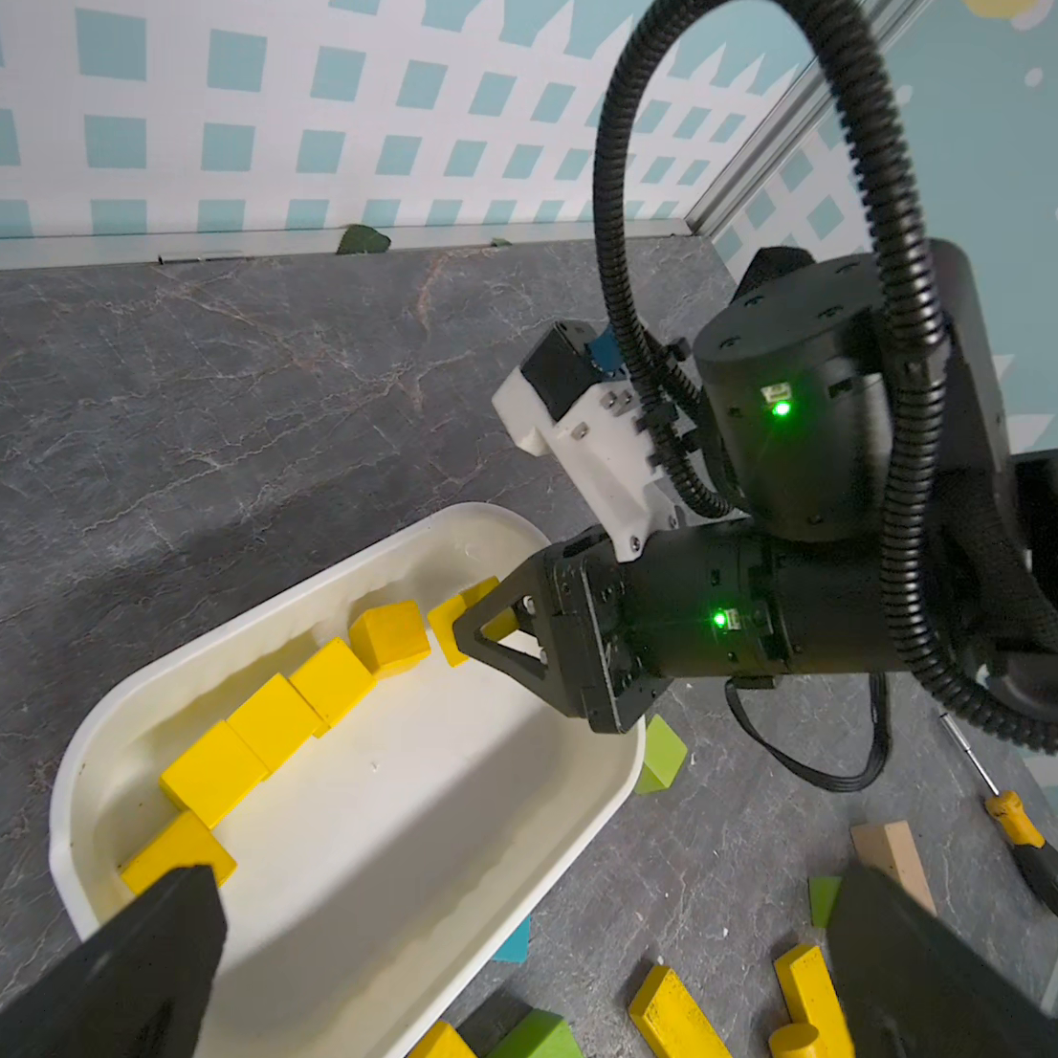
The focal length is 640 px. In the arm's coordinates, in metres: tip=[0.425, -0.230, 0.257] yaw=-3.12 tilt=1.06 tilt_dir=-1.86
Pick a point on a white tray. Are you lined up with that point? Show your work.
White tray: at (419, 826)
Spot straight below the gripper: (261, 920)
Gap right in the image ≈ 0.069 m
Gap up in the image ≈ 0.039 m
Image right, in the arm's axes = (cos(yaw), sin(yaw)) = (cos(-3.12), sin(-3.12)) = (-1.000, -0.022)
Image up, in the arm's axes = (-sin(yaw), cos(yaw)) = (0.022, -1.000)
Move = gap right × image right + gap up × image up = 0.069 × (-1.000, -0.022) + 0.039 × (0.022, -1.000) = (-0.068, -0.041) m
Goal = tip + move = (0.425, -0.230) + (-0.068, -0.041) = (0.357, -0.271) m
Length of the move = √((-0.068)² + (-0.041)²) = 0.079 m
Lined up (within 0.02 m)? 0.079 ≥ 0.02, so no
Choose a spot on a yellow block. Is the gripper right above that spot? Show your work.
Yellow block: at (183, 845)
Spot straight below the gripper: (261, 920)
Gap right in the image ≈ -0.038 m
Gap up in the image ≈ 0.024 m
Image right, in the arm's axes = (cos(yaw), sin(yaw)) = (cos(-3.12), sin(-3.12)) = (-1.000, -0.022)
Image up, in the arm's axes = (-sin(yaw), cos(yaw)) = (0.022, -1.000)
Move = gap right × image right + gap up × image up = -0.038 × (-1.000, -0.022) + 0.024 × (0.022, -1.000) = (0.039, -0.023) m
Goal = tip + move = (0.425, -0.230) + (0.039, -0.023) = (0.464, -0.253) m
Length of the move = √(0.039² + (-0.023)²) = 0.045 m
Lined up (within 0.02 m)? 0.045 ≥ 0.02, so no
